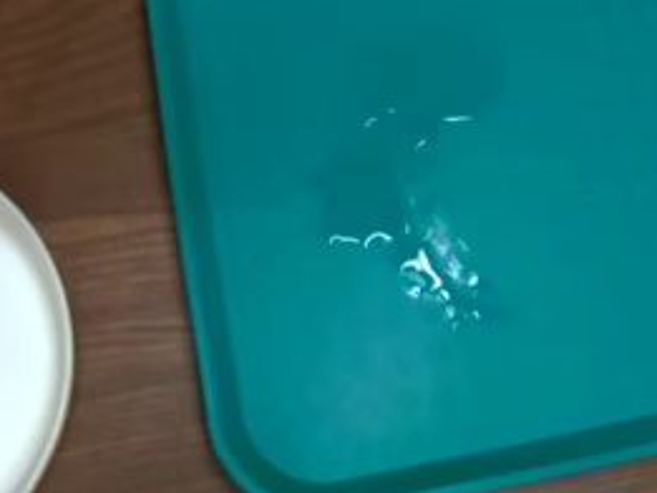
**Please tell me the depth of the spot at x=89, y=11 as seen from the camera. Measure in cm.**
38.9

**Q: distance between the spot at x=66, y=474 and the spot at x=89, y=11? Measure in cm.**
20.5

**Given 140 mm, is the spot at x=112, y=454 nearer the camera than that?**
No.

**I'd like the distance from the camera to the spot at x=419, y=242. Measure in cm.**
36.7

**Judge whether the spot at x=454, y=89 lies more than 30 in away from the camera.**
No.

